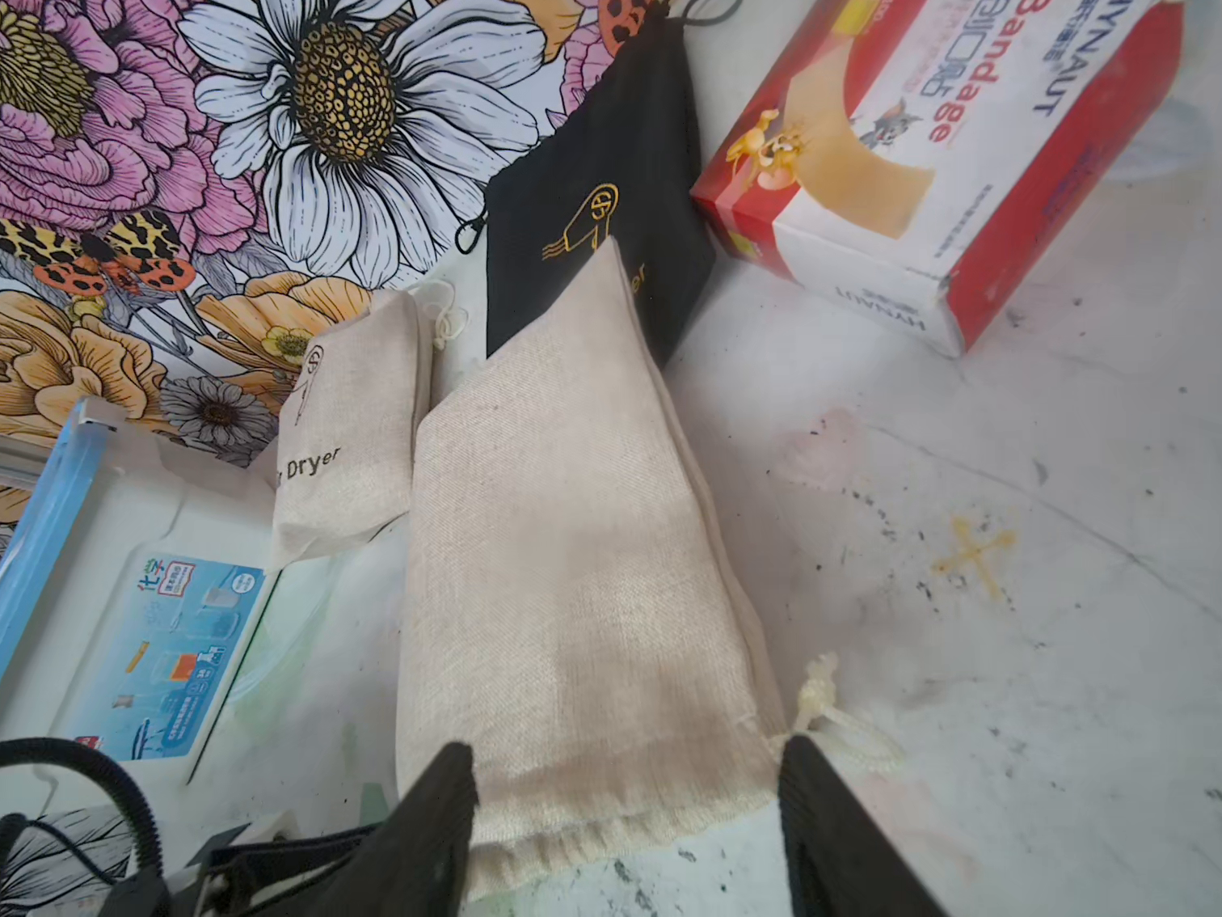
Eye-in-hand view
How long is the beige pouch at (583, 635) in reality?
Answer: Approximately 21.1 centimetres.
